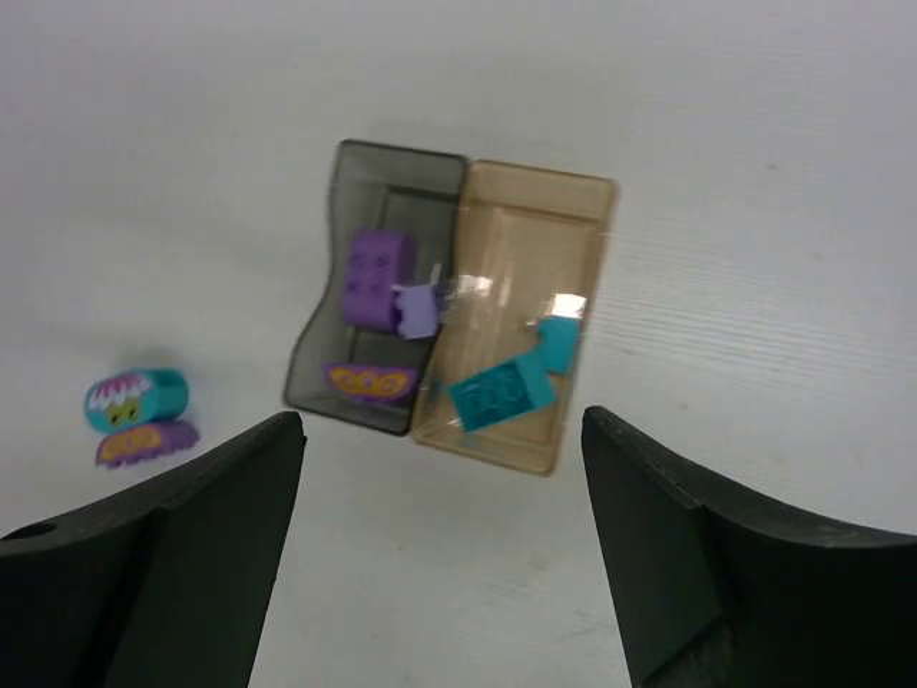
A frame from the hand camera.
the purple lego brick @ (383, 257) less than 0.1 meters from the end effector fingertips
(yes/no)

No

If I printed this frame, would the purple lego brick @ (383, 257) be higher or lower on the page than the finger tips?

Higher

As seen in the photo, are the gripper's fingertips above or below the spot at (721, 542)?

Above

